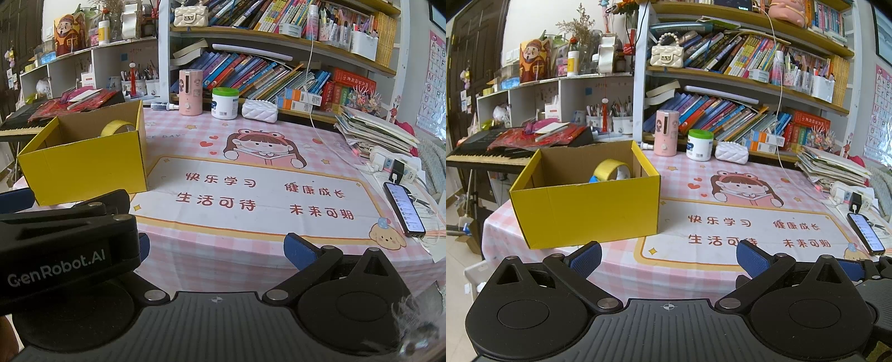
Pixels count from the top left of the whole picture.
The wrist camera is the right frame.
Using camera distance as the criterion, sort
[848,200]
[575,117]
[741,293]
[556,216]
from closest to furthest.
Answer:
[741,293] → [556,216] → [848,200] → [575,117]

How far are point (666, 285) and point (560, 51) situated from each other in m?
1.250

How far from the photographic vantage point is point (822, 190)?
610 millimetres

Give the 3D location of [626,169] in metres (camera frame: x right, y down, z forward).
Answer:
(-0.102, -0.053, 0.473)

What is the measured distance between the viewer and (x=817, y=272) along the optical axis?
0.225 feet

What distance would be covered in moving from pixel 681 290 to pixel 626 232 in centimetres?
13.4

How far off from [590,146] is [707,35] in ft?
2.135

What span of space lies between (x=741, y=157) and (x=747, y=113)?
0.231 meters

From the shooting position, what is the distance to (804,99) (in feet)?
2.428

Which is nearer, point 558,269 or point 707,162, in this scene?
point 558,269

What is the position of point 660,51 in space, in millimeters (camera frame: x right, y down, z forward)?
(-37, -529, 650)

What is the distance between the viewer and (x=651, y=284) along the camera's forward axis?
31.0 centimetres

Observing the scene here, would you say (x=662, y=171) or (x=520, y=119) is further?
(x=520, y=119)

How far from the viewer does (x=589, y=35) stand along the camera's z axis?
0.719 meters

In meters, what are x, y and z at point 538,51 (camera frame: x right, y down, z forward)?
(-0.644, -0.694, 0.686)

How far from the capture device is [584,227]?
0.314 m

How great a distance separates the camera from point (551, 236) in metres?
0.300

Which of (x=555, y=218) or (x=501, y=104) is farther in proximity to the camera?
(x=501, y=104)

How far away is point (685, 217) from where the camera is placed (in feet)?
1.415

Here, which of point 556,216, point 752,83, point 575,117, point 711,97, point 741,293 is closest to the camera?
point 741,293

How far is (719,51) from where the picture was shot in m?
0.682

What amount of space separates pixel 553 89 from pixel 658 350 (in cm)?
137.8

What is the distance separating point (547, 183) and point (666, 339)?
20.16 inches
